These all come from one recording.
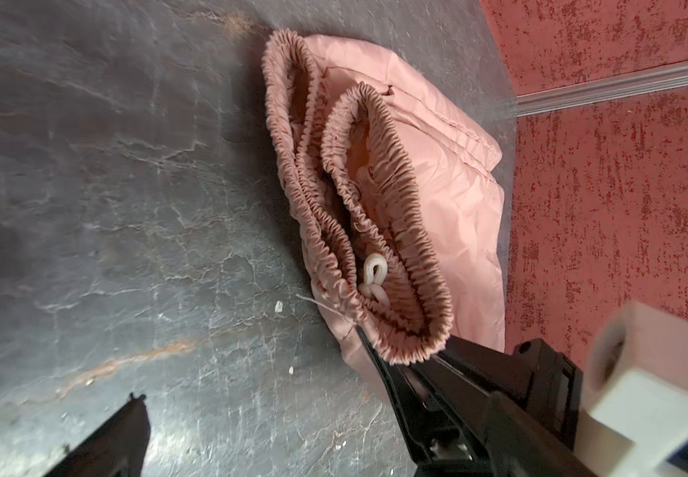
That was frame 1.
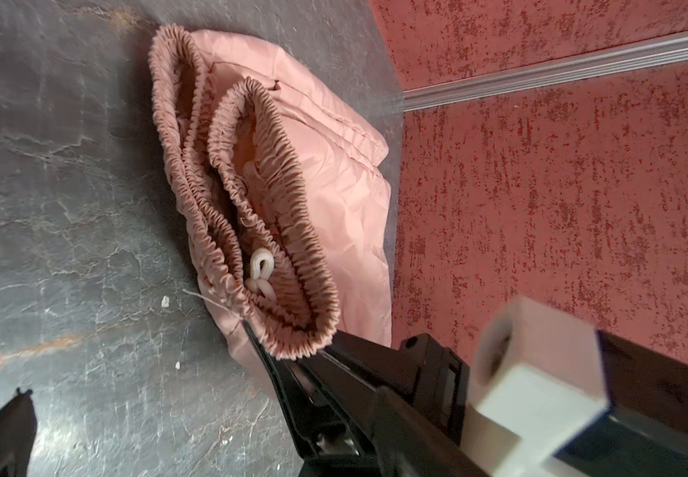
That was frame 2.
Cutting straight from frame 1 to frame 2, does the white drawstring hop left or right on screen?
Left
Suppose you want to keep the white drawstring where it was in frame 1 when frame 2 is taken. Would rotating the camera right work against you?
Yes
